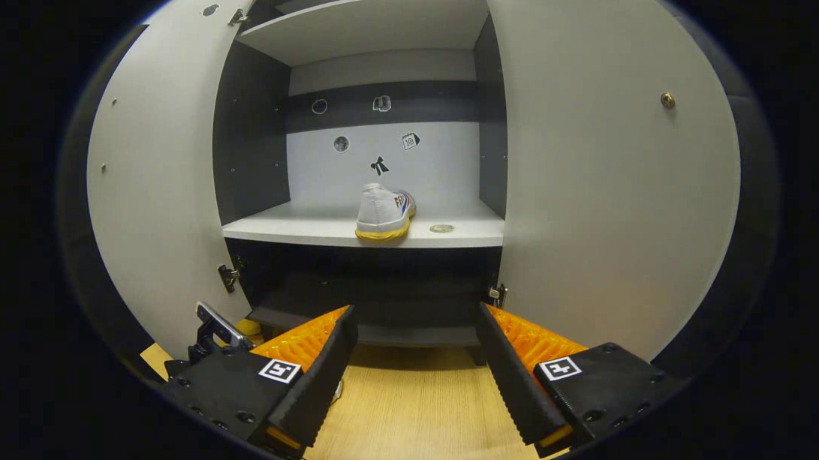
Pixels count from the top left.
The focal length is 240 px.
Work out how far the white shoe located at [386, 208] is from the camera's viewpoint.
10.7 inches
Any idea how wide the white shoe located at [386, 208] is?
2.4 inches
